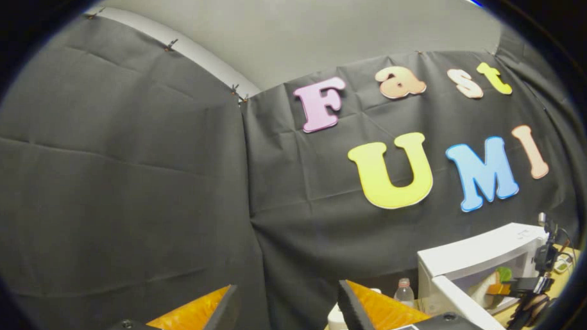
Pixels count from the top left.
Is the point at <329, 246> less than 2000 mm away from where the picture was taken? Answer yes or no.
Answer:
yes
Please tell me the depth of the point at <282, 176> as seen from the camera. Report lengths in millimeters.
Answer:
974 mm
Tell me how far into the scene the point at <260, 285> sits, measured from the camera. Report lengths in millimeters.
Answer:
741 mm
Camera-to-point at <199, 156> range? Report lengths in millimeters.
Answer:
784 mm
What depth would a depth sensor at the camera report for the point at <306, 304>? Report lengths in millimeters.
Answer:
724 mm
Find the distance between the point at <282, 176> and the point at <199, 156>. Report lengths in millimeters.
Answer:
401 mm
